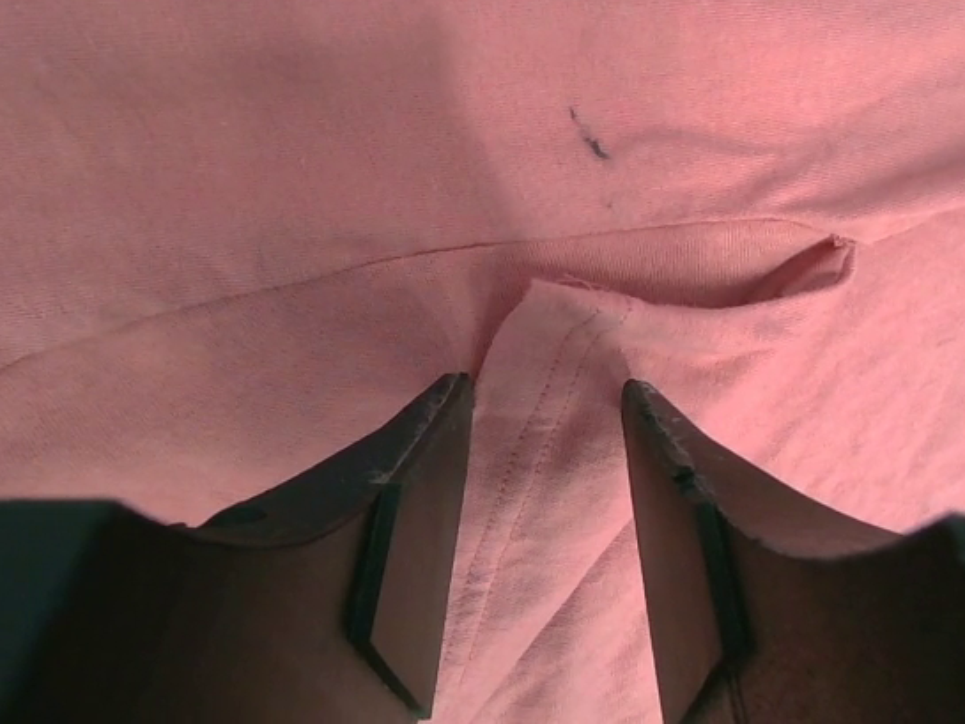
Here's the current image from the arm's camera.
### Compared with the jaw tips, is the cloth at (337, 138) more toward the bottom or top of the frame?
top

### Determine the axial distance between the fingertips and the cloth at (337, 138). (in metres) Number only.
0.031

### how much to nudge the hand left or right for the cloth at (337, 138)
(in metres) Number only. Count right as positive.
-0.041

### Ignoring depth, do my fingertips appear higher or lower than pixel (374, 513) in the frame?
higher

